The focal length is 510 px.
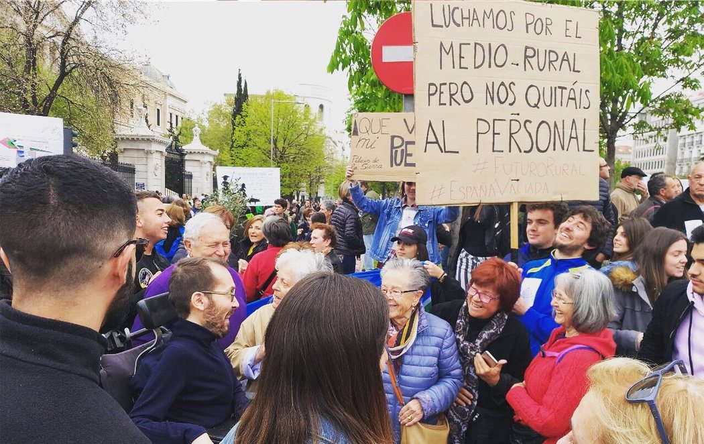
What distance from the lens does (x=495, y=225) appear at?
4.79 metres

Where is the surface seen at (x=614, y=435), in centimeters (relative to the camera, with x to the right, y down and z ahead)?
(74, 60, 143)

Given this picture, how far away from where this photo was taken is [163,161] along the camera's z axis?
25.7 metres

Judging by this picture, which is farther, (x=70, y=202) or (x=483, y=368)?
(x=483, y=368)

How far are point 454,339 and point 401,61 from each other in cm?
248

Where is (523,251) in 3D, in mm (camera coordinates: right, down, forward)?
(1473, 250, 4344)

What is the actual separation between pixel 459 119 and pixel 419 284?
3.80 feet

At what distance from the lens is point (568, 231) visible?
361cm

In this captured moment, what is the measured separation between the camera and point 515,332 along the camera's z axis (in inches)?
127

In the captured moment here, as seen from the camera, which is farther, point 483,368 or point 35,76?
point 35,76

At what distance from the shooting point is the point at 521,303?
336 centimetres

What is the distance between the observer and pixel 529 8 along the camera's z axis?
3555 millimetres

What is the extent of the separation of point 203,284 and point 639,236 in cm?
333

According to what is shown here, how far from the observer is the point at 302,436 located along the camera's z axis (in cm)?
138

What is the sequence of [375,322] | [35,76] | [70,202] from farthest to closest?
1. [35,76]
2. [375,322]
3. [70,202]

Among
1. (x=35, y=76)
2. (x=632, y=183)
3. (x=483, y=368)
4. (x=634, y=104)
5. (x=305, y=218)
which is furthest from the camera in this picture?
(x=35, y=76)

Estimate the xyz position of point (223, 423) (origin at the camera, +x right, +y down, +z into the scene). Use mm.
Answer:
(-644, 1010, 2543)

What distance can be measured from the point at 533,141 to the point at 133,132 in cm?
2808

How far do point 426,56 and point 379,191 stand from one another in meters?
31.3

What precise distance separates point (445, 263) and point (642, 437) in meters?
4.63

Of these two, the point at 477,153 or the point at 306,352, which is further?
the point at 477,153

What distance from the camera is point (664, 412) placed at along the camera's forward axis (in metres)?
1.37

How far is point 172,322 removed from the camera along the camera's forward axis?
256cm
